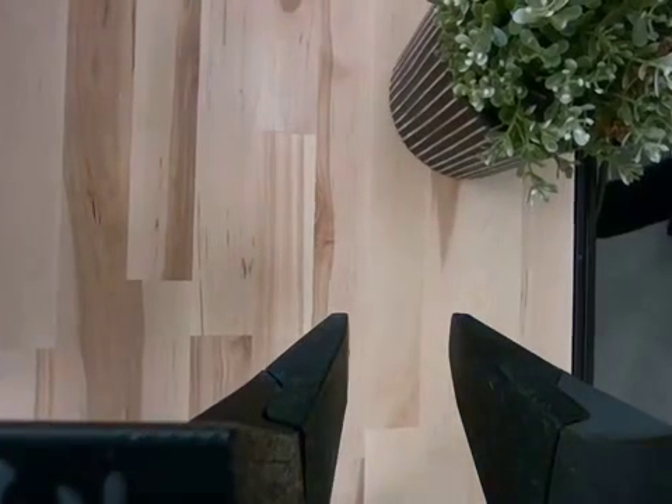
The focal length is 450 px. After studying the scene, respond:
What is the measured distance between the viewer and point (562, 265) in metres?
0.38

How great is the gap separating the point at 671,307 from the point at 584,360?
1329mm

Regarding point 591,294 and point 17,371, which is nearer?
point 17,371

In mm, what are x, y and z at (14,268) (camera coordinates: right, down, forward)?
(-217, 11, 319)

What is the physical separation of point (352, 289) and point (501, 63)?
19.9 cm

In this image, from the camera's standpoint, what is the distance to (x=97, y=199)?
12.90 inches

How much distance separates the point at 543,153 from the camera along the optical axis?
22.6cm

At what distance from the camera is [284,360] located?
7.9 cm

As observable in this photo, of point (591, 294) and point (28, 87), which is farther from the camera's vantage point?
point (591, 294)

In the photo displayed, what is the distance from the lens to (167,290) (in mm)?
334

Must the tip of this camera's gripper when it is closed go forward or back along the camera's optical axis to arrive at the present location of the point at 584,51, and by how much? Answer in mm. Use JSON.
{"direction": "forward", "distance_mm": 74}

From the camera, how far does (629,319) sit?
1.36 metres

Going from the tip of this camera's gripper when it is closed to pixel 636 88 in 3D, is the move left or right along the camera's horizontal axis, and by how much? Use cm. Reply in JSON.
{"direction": "right", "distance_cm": 11.3}

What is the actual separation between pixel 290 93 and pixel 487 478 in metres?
0.32

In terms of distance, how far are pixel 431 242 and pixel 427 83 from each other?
0.13 meters

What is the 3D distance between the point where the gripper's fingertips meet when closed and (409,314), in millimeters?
257

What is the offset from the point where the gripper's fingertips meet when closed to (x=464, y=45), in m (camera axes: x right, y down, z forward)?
(0.043, -0.117, 0.100)

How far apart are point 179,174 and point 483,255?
246mm

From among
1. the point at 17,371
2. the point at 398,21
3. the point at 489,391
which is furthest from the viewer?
the point at 398,21

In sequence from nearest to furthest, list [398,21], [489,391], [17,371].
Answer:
1. [489,391]
2. [17,371]
3. [398,21]

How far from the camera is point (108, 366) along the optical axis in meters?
0.33

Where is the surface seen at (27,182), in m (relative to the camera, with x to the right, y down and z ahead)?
(-0.210, -0.047, 0.321)

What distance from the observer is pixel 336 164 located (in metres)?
0.35

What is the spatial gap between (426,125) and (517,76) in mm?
108

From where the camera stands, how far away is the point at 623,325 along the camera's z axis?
53.47 inches

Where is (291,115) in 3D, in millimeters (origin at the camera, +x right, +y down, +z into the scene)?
(-33, -104, 350)

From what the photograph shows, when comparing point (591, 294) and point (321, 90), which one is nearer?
point (321, 90)
